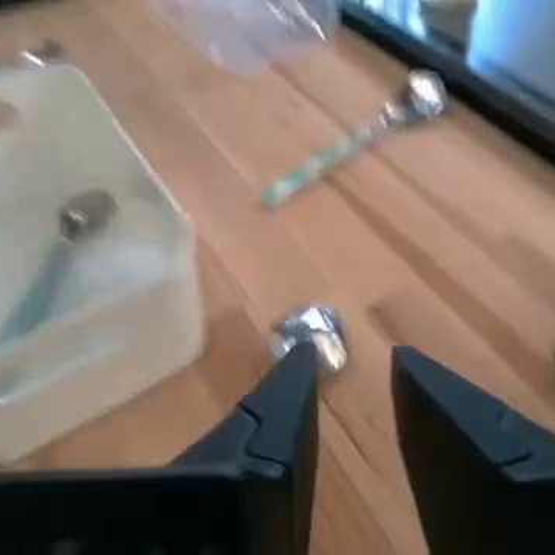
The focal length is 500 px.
1. Which lateral direction decreases the gripper's distance from the blue-handled spoon @ (48,278)?
left
2. Moving forward 33 cm, would the gripper's fingertips go farther than the blue-handled spoon @ (48,278)?
yes
